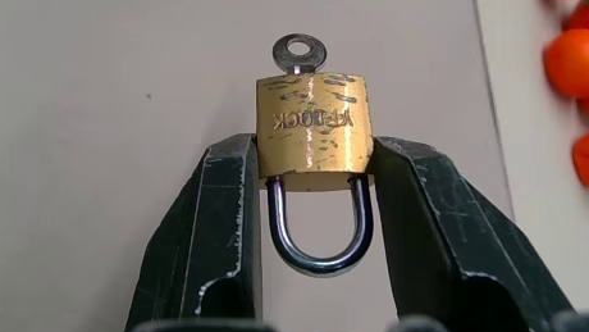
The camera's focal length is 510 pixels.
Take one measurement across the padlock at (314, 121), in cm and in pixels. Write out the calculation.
Physical span ≈ 5.2 cm
Endpoints: (314, 39), (314, 274)
Apparent span = 274 − 39 = 235 px
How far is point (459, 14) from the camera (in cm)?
27.6
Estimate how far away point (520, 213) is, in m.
0.270
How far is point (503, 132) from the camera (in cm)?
27.8
